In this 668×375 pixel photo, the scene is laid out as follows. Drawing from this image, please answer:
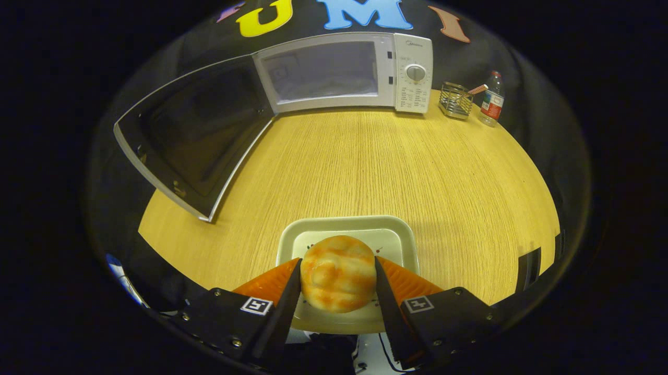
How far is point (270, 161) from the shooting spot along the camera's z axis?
303mm

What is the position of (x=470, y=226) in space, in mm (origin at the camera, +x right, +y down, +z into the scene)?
(177, 49, 175)

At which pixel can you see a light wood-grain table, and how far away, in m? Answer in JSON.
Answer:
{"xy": [396, 161], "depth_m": 0.259}

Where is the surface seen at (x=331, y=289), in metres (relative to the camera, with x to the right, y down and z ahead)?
(-0.005, 0.076, 0.102)

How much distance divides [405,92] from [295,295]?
40.7cm

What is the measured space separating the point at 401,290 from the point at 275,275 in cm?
9.0

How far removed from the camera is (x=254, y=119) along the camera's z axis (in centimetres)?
31.1

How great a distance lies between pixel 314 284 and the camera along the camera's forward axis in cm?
10.4

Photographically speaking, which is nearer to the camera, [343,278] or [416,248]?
[343,278]

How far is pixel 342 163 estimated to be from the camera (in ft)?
0.885

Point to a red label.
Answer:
[492,99]

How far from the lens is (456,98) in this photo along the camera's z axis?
0.946 feet

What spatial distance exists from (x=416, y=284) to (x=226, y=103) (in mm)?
391

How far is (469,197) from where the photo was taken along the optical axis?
202 mm

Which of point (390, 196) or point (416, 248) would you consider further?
point (390, 196)

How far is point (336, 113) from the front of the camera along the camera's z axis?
36.7 cm

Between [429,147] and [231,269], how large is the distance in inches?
15.76

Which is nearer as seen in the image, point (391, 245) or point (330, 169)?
point (391, 245)

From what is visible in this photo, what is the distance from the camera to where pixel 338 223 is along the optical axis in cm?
19.3
